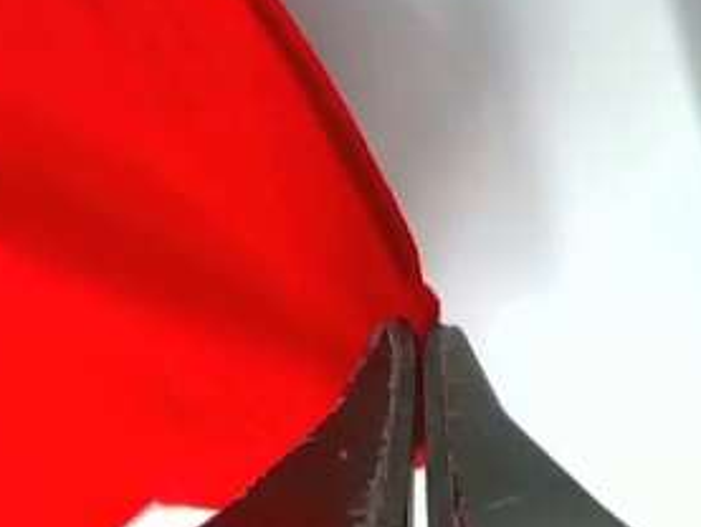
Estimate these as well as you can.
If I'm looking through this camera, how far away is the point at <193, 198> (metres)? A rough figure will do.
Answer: Approximately 0.20 m.
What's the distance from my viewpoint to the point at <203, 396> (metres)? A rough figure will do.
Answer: Approximately 0.21 m.
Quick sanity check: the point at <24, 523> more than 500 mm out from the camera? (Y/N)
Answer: N.
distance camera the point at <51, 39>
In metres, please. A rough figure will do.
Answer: Approximately 0.20 m.
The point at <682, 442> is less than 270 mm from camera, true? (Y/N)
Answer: Y.
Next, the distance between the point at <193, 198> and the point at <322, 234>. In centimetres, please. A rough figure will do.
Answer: Approximately 3 cm.
